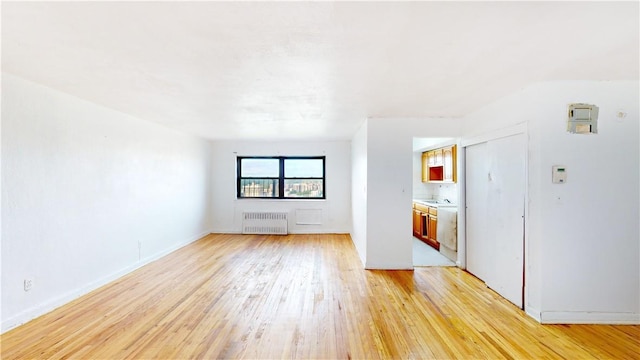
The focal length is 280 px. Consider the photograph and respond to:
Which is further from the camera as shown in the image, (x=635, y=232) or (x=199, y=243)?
(x=199, y=243)

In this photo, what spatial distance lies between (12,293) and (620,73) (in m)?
5.88

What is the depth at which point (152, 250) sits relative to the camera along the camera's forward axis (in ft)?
15.1

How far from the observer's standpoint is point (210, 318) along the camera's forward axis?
8.94 ft

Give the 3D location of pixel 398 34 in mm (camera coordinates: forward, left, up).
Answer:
(1814, -515, 954)

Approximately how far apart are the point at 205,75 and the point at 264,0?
1.28 meters

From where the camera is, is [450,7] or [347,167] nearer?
[450,7]

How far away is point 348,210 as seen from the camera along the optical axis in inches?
274

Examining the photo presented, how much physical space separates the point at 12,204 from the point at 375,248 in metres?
4.16

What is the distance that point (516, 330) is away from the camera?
2535 mm

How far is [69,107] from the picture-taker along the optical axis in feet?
10.4

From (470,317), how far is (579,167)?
5.91ft

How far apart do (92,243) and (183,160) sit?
257cm

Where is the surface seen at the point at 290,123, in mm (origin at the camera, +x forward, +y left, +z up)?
(4613, 492, 942)

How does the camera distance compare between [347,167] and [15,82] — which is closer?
[15,82]

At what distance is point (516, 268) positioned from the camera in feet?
10.0

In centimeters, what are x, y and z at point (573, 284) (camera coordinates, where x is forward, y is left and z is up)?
(268, -246, -101)

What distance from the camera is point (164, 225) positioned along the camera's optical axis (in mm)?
5012

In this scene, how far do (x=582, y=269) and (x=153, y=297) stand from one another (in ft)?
14.9

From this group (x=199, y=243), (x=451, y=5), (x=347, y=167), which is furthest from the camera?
(x=347, y=167)

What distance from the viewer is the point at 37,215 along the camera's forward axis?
2.80 meters

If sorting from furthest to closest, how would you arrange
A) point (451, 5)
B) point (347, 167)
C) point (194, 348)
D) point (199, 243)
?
point (347, 167)
point (199, 243)
point (194, 348)
point (451, 5)

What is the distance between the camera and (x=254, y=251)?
5.25 meters
